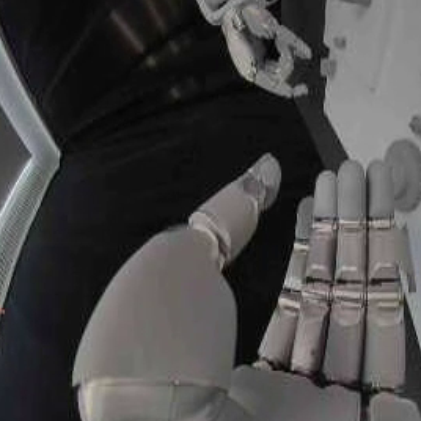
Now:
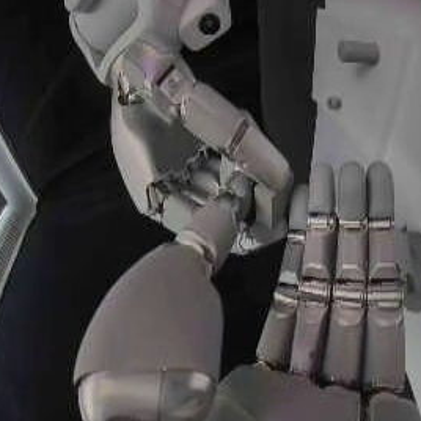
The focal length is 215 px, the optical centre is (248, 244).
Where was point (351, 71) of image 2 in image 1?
[352, 12]
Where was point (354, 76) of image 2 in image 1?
[354, 17]
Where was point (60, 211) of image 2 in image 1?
[85, 163]
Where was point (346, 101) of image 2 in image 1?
[349, 39]
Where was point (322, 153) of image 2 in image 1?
[333, 92]
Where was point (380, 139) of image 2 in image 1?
[375, 66]
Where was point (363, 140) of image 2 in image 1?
[363, 71]
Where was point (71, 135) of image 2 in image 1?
[96, 91]
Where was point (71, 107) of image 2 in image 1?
[96, 64]
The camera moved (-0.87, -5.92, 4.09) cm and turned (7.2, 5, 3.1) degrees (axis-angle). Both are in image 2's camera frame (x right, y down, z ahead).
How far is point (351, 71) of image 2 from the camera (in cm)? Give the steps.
Same point in image 1: (352, 12)
Lens distortion: too large to triangulate
Estimated depth ≈ 17.2 cm
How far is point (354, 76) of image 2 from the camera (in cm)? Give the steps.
Same point in image 1: (354, 17)
Lens distortion: too large to triangulate
Estimated depth ≈ 17.0 cm
